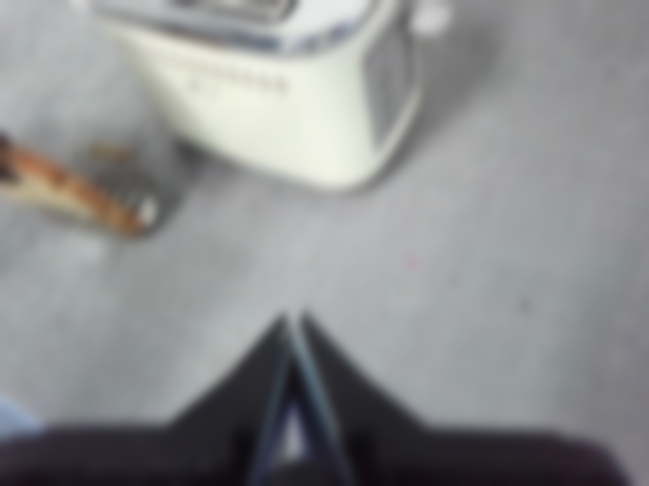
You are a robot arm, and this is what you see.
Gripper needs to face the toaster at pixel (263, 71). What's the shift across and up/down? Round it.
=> Lining up the fingers on the toaster at pixel (263, 71) means moving them 1 inch left and 2 inches up.
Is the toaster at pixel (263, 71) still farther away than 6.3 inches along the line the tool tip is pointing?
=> Yep
